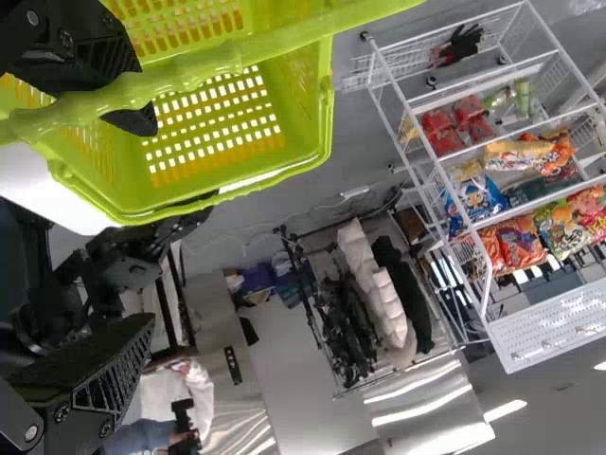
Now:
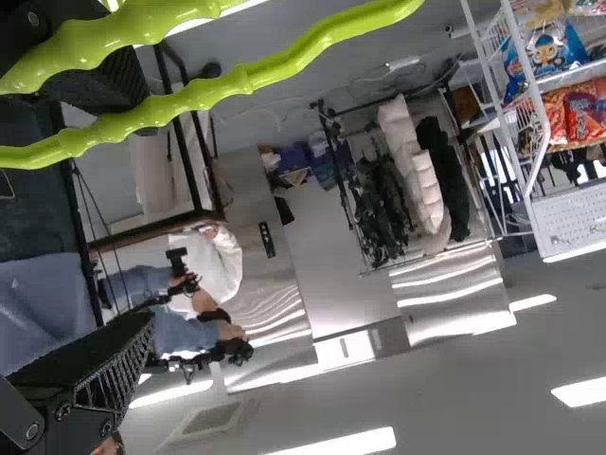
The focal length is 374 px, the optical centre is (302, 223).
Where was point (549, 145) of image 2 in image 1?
[493, 271]
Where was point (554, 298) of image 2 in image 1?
[525, 403]
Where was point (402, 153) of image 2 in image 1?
[362, 270]
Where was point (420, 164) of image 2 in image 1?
[380, 280]
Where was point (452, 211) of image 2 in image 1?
[415, 324]
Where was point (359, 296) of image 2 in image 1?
[331, 419]
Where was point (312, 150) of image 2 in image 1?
[275, 269]
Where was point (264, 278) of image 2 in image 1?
[232, 407]
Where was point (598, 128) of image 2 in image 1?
[528, 255]
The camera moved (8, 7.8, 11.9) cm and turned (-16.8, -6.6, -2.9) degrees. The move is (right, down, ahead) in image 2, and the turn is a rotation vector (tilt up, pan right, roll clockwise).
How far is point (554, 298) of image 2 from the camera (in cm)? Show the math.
In image 1: (525, 403)
Lens distortion: small
Corrected for the turn = (525, 403) rotated by (16.8, 6.6, 2.9) degrees = (555, 301)
Shift in y = 301 - 298 = 3 px, too small to triangulate
Depth: about 470.2 cm
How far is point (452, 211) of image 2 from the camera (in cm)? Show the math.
In image 1: (415, 324)
Lens distortion: small
Corrected for the turn = (415, 324) rotated by (16.8, 6.6, 2.9) degrees = (456, 220)
Shift in y = 220 - 211 = 9 px, too small to triangulate
Depth: about 303.9 cm
